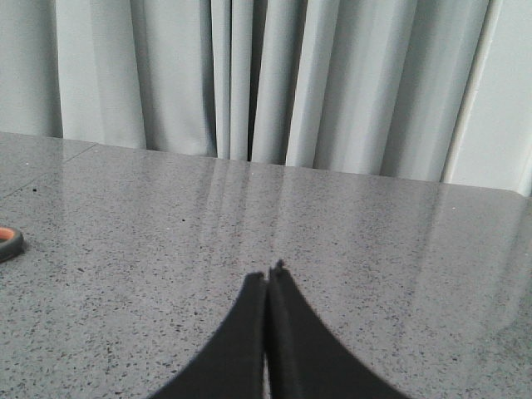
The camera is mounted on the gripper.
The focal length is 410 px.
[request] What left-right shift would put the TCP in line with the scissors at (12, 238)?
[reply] left: 0.198 m
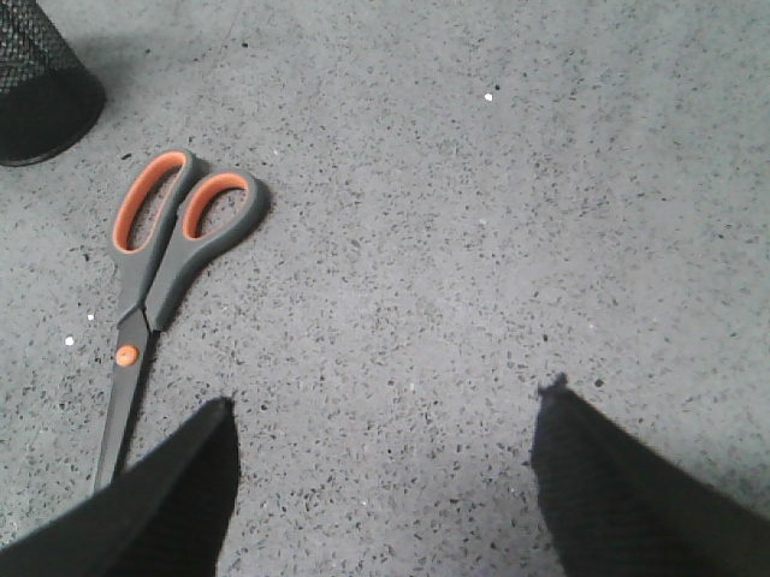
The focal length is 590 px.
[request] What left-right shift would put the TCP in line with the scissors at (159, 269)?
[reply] left: 0.111 m
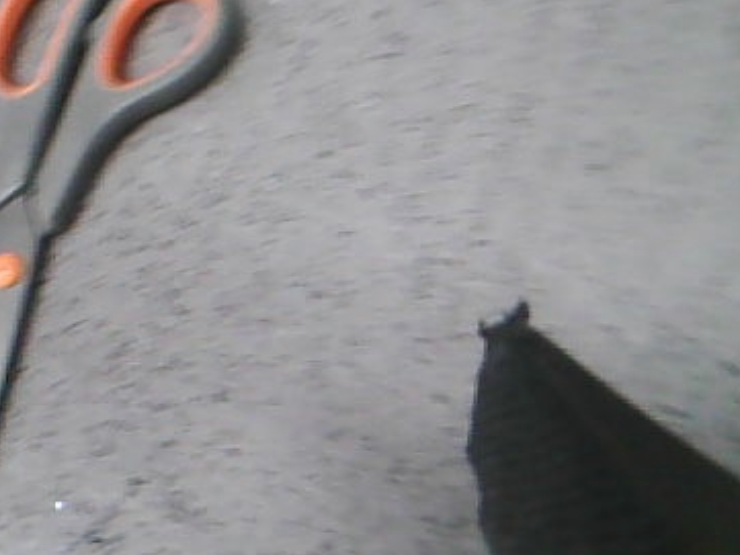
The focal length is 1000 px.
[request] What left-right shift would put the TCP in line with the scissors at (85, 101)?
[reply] left: 0.041 m
